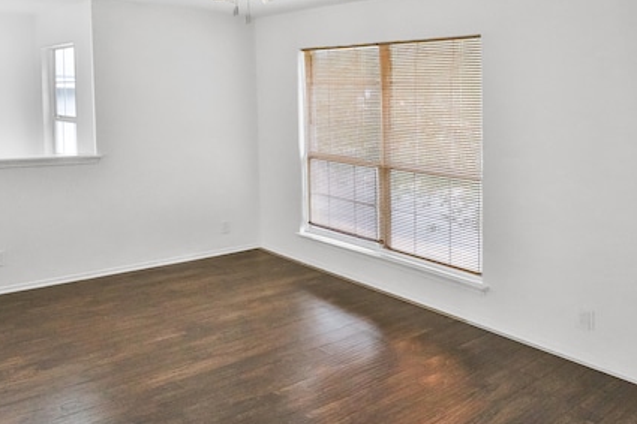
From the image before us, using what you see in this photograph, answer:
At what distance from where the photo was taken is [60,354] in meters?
3.92

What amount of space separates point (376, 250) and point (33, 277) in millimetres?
2812

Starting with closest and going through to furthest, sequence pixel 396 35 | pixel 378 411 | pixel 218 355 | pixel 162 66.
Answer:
pixel 378 411, pixel 218 355, pixel 396 35, pixel 162 66

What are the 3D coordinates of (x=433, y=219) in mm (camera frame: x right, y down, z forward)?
(827, 56, 4862)

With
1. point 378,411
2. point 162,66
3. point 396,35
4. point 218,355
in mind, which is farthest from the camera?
point 162,66

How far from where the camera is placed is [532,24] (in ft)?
13.2

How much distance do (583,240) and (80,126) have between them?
13.5ft

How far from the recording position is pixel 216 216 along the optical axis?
248 inches

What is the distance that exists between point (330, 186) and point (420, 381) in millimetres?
2492

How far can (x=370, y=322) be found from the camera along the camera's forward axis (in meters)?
4.56

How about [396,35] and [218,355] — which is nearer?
[218,355]

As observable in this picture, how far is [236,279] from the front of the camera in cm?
556

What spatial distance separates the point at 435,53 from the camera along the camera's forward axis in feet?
15.3

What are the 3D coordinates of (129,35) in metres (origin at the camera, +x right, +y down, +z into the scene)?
(-1.58, -1.48, 5.50)

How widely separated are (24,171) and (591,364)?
428cm

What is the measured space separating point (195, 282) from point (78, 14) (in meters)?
2.47

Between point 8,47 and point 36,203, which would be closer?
point 36,203

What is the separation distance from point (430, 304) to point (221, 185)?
2.42m

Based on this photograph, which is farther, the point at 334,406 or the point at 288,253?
the point at 288,253

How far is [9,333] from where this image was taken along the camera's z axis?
426 cm

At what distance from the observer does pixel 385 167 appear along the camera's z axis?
203 inches

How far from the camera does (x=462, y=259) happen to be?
15.3 ft

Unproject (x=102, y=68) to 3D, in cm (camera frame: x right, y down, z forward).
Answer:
(-179, -119, 541)
